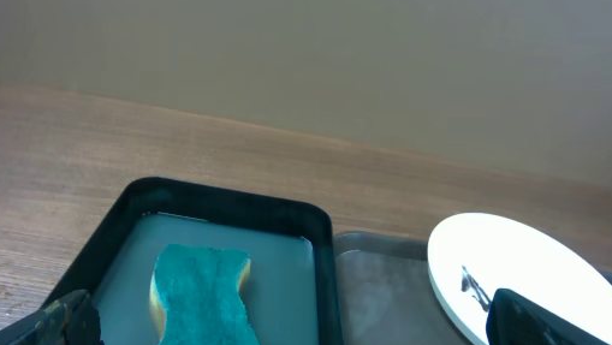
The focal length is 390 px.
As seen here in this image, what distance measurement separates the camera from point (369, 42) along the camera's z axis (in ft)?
1.823

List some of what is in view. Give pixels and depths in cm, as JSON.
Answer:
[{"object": "back plate", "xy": [522, 280], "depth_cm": 39.2}]

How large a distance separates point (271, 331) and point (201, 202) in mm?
142

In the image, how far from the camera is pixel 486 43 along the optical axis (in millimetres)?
561

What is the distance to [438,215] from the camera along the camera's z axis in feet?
1.616

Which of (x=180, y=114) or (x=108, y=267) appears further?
(x=180, y=114)

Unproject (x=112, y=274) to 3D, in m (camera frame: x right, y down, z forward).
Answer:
(-0.152, 0.080, 0.300)

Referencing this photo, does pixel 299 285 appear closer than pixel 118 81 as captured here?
Yes

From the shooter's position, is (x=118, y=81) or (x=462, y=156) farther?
(x=462, y=156)

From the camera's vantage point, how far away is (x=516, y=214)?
0.537 metres

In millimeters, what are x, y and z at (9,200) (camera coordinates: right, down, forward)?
(-275, 26, 349)

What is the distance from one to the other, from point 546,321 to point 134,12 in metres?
0.585

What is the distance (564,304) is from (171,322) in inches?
14.06

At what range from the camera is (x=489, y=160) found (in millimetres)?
662

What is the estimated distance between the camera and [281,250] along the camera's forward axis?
0.368m

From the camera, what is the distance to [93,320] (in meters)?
0.093

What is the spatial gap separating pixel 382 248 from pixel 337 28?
316mm

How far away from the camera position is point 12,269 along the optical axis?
0.940 feet
